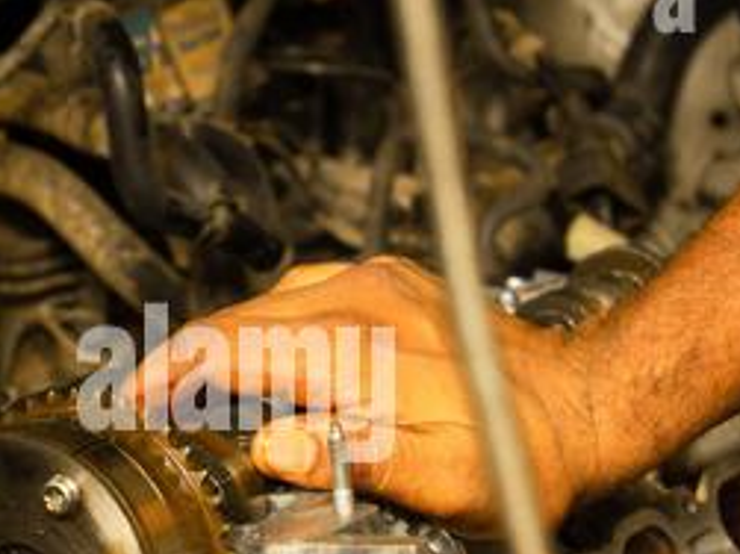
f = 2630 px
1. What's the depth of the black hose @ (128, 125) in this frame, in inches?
57.0 inches.
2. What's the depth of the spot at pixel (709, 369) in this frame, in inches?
47.7 inches.
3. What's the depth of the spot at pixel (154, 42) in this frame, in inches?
64.3 inches.
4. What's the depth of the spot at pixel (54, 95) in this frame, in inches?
60.9 inches.
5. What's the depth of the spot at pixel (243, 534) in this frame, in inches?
43.6 inches.
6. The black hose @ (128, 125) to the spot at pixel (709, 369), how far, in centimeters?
39.0 centimeters.
